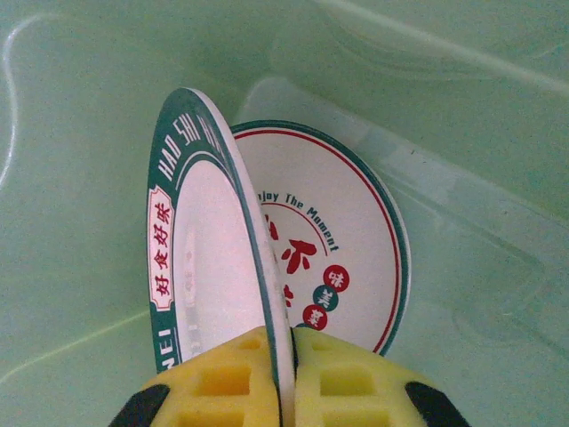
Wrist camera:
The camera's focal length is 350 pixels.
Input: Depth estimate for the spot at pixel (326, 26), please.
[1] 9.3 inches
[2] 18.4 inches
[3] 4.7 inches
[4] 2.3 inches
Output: 1
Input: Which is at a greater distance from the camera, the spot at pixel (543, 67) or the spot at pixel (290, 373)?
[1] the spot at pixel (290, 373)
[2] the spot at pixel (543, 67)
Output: 2
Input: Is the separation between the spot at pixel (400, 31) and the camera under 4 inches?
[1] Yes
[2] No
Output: 2
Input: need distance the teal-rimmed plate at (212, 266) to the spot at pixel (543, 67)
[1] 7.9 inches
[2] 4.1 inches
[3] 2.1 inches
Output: 1
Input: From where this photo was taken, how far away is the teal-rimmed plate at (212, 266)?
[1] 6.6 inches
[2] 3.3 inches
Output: 1
